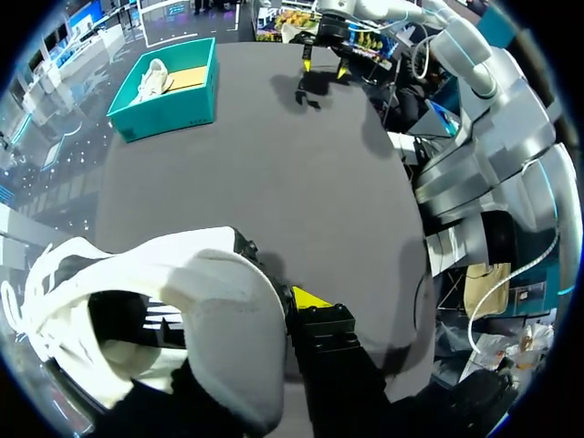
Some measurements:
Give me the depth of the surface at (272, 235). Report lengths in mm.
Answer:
427
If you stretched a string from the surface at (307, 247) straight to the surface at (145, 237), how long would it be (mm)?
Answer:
386
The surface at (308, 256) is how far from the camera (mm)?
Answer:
429
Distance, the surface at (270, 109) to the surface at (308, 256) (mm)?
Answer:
444
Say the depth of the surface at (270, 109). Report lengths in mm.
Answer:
529
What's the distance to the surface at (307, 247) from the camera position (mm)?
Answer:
434
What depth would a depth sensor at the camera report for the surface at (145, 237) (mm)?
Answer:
369
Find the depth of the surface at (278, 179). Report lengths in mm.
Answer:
467
